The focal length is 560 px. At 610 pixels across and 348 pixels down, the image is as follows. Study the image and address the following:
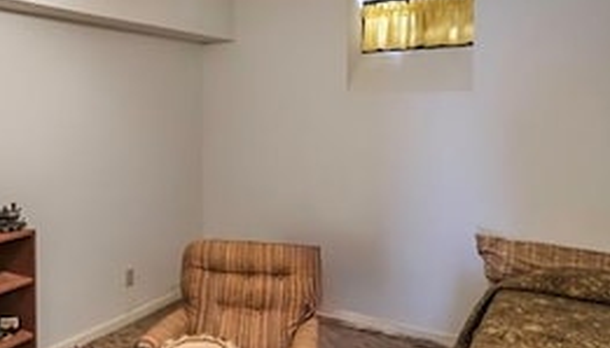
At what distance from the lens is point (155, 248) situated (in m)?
4.07

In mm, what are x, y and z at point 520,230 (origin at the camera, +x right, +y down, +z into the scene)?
(1217, 331, 3667)

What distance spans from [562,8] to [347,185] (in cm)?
165

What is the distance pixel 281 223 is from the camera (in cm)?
434

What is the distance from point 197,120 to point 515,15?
7.67 ft

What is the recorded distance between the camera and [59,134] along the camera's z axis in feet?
10.4

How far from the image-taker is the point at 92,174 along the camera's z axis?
3427 mm

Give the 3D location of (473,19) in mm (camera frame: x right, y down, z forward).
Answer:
(983, -962, 3734)

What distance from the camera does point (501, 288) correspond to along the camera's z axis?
10.8 ft

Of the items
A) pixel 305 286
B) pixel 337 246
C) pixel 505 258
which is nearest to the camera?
pixel 305 286

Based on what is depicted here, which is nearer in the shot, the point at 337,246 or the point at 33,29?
the point at 33,29

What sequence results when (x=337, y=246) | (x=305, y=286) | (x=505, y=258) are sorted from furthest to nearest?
(x=337, y=246)
(x=505, y=258)
(x=305, y=286)

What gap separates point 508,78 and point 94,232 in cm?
272

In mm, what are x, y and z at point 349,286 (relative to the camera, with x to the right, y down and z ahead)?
(256, 792, 4126)

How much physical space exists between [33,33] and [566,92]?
3.06m

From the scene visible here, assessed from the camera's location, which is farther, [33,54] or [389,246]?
[389,246]

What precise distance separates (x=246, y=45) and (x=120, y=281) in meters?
2.01

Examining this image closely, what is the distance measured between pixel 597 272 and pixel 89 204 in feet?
9.39

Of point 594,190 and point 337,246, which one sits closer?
point 594,190

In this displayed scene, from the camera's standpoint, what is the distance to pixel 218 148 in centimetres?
452

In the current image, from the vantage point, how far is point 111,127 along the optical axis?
11.7 feet

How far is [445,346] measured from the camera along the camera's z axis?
3.83 meters

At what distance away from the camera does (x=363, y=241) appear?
13.4 feet
